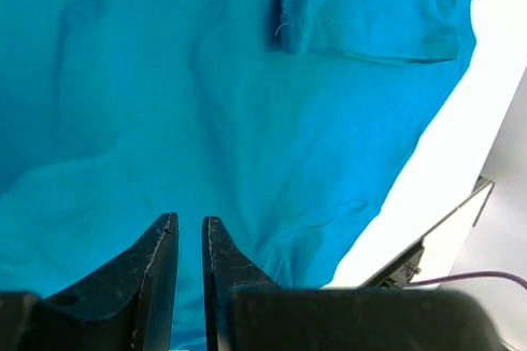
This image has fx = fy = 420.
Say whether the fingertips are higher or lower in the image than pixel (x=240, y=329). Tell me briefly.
In the image, the fingertips appear higher than pixel (x=240, y=329).
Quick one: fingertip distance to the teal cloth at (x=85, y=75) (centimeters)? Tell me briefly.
About 6.7 cm.
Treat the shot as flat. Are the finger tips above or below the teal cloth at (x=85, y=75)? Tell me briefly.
In the shot, the finger tips are below the teal cloth at (x=85, y=75).
